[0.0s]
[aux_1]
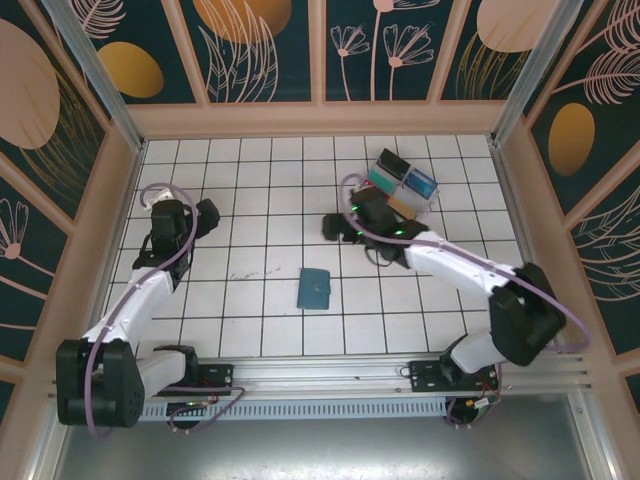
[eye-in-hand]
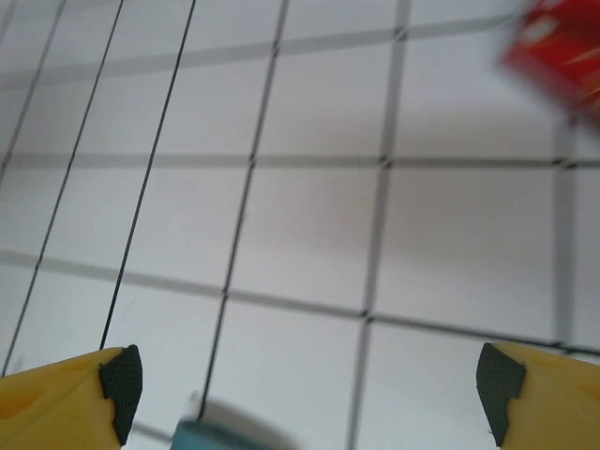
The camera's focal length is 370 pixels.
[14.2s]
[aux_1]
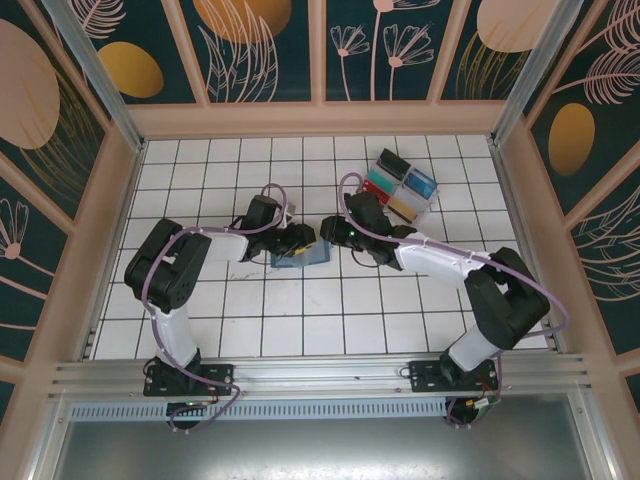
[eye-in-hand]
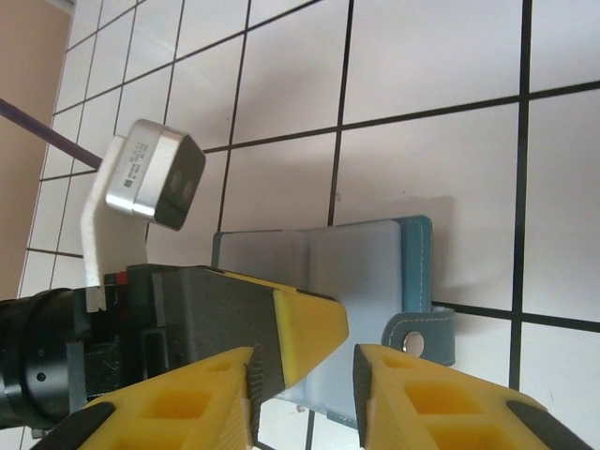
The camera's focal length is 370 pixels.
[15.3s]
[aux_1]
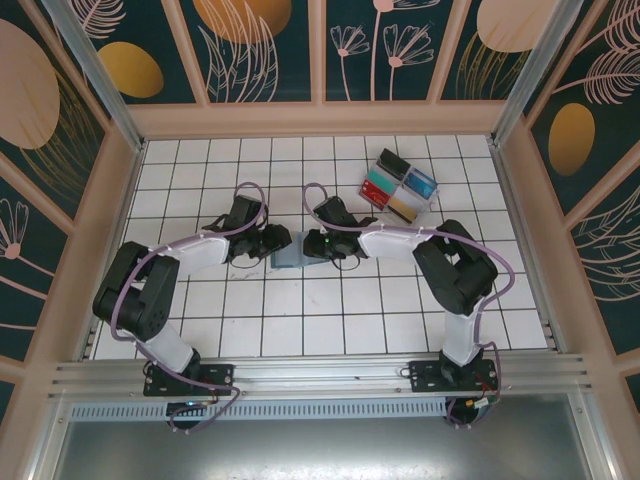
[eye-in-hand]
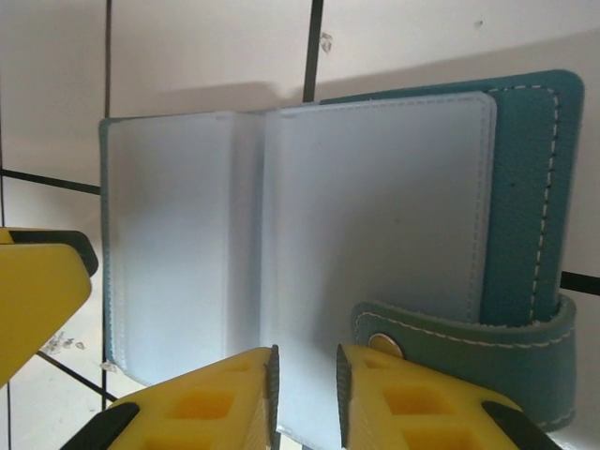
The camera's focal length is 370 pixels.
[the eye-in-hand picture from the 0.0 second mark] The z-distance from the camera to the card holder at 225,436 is 224 mm.
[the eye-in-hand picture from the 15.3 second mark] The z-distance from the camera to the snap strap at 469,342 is 68 mm.
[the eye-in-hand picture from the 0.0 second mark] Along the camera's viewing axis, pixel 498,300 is 200 mm out.
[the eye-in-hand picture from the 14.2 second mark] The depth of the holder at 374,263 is 186 mm.
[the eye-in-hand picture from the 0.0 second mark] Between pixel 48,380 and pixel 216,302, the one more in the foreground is pixel 48,380.
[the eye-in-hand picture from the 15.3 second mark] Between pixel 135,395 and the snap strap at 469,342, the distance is 62 mm.
